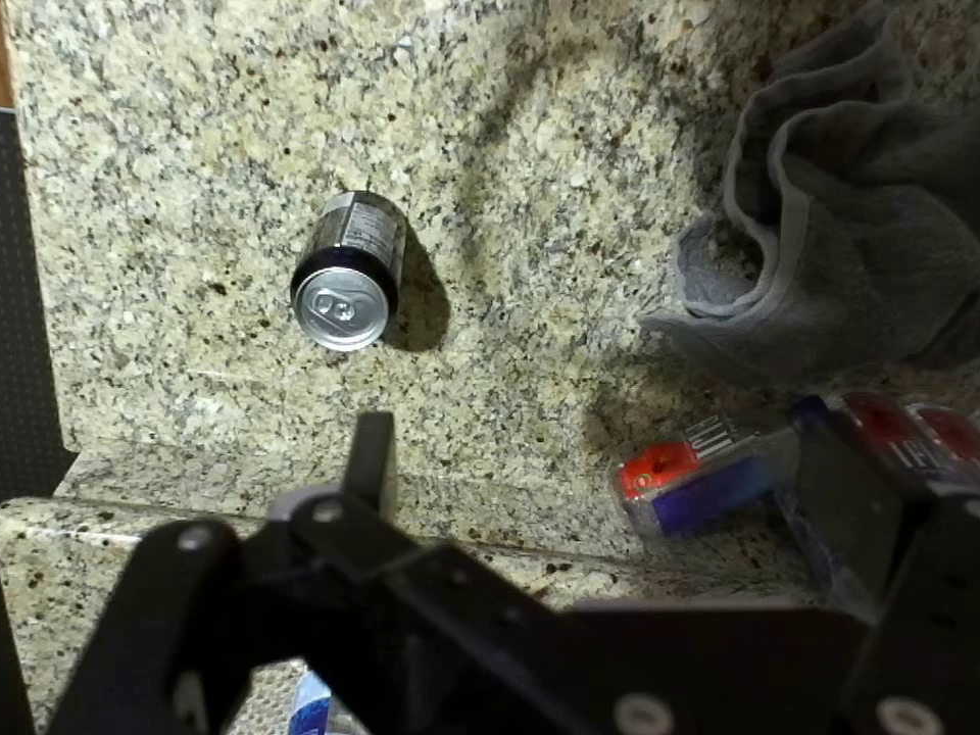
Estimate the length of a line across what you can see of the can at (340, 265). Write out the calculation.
Real size ≈ 5.9 cm
Edge pixels: (305, 248), (398, 293)
Apparent size = sqrt((398 - 305)^2 + (293 - 248)^2) = 103 px
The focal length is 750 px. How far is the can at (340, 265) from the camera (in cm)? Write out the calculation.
Distance = focal length * real size / apparent size = 750 * 5.9 / 103 = 43.0 cm
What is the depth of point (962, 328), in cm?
52.1
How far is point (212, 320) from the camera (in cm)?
57.1
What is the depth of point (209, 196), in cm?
52.0
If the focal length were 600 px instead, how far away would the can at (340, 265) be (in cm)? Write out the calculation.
Distance = focal length * real size / apparent size = 600 * 5.9 / 103 = 34.4 cm
